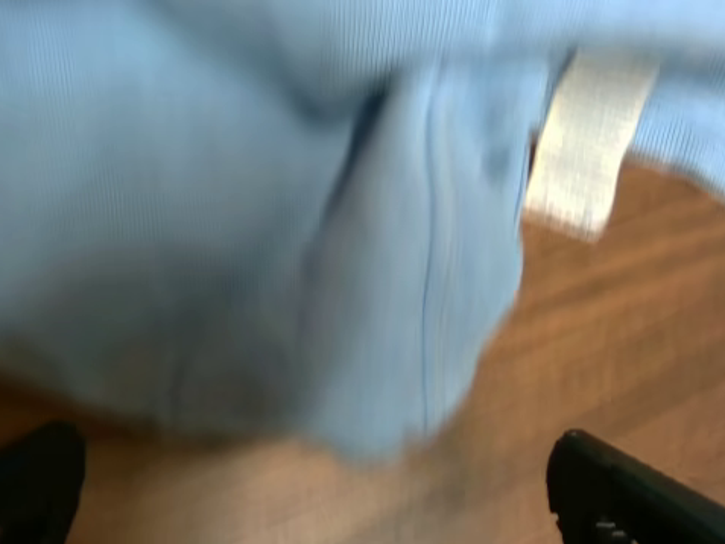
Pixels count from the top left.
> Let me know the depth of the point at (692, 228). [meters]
0.152 m
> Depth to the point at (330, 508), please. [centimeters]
11.9 cm
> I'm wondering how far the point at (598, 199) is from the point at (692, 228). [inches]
1.4 in
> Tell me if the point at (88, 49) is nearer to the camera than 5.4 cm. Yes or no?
no
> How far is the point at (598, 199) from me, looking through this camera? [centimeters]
14.0 cm
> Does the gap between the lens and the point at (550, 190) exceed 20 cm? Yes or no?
no
